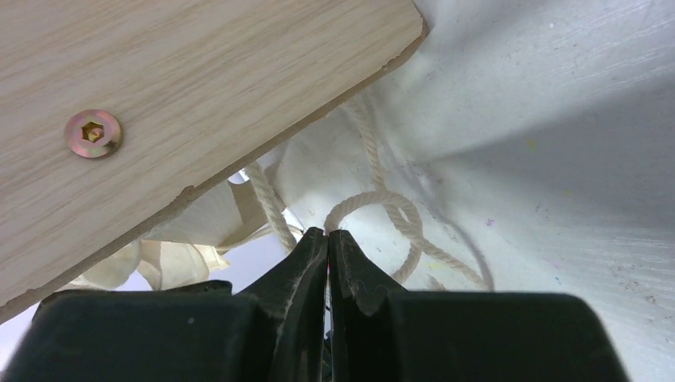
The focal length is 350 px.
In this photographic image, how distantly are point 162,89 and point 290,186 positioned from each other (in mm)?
361

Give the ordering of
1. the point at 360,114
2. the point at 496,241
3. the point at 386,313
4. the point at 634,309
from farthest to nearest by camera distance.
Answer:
the point at 360,114
the point at 496,241
the point at 634,309
the point at 386,313

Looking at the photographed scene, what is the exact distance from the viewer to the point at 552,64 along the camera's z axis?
3.38 inches

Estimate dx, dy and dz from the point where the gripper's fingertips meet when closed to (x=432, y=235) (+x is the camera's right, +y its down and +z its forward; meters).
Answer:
(0.059, 0.007, 0.048)

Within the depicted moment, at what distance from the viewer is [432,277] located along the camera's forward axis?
0.775ft

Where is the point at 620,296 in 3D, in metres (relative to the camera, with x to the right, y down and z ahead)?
(0.094, 0.035, 0.112)

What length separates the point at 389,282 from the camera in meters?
0.087

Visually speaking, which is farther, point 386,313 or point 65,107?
point 65,107

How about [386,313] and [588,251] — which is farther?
[588,251]

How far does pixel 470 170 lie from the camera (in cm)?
13.6

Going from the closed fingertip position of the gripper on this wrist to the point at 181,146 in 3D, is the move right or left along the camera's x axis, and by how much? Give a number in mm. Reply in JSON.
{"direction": "left", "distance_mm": 35}

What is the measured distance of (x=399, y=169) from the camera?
18.4cm

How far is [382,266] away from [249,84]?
25.4 cm

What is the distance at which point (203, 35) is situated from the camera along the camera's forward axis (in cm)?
9.0

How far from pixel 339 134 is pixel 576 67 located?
14.9cm

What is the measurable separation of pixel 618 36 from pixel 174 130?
0.102 meters

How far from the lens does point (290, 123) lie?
0.093 m

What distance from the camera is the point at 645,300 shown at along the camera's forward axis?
105mm

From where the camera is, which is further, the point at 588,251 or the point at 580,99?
the point at 588,251

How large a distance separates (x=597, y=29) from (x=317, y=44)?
67 mm

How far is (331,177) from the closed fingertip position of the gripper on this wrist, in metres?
0.138

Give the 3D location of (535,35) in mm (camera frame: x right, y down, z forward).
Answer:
(50, -39, 85)

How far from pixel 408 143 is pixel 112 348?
0.477ft

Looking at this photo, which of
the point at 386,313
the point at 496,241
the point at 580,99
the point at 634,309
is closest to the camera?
the point at 386,313

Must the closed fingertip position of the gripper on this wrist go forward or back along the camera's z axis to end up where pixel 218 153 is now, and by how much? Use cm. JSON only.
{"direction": "back", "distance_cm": 6.2}

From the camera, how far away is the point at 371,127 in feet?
0.585

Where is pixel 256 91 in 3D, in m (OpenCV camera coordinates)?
(-0.021, -0.027, 0.092)
